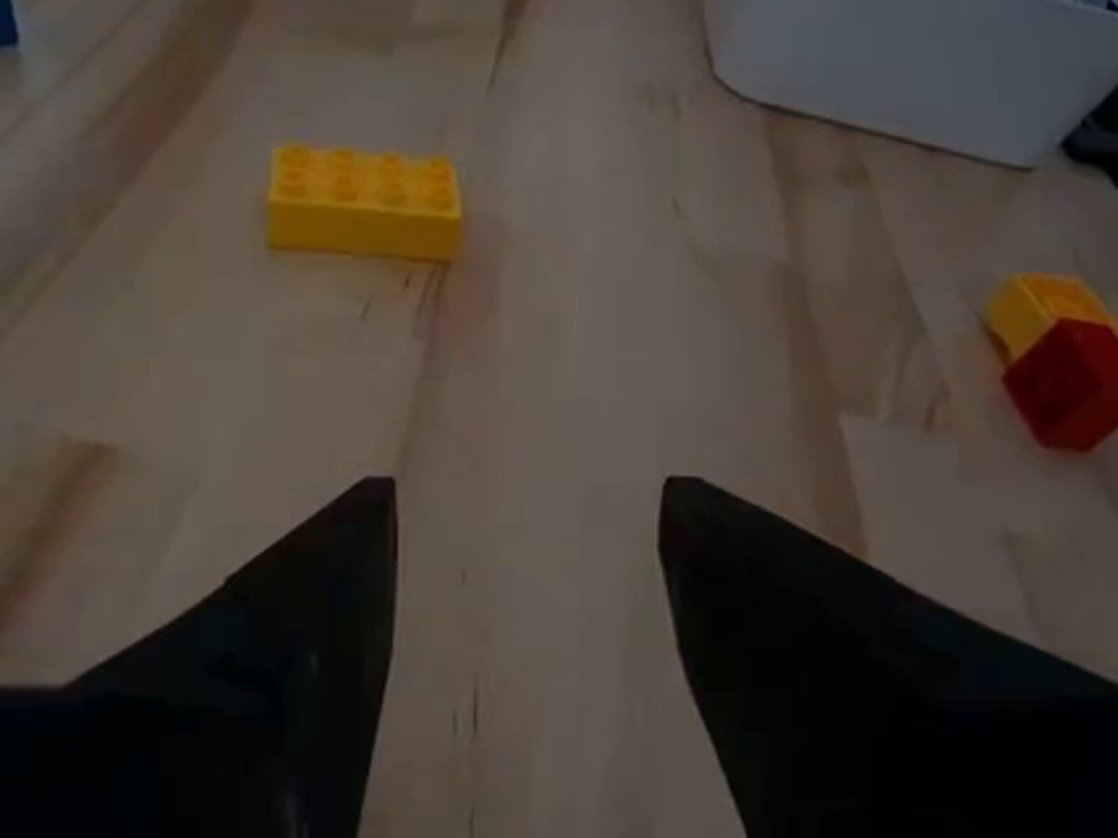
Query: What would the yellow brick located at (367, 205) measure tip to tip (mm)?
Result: 61 millimetres.
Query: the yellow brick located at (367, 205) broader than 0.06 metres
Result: No.
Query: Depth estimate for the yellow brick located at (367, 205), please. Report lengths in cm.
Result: 27.7 centimetres.
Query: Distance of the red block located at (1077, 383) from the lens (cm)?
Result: 27.8 centimetres.
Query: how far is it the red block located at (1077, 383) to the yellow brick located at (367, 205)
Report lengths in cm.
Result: 24.2 centimetres.
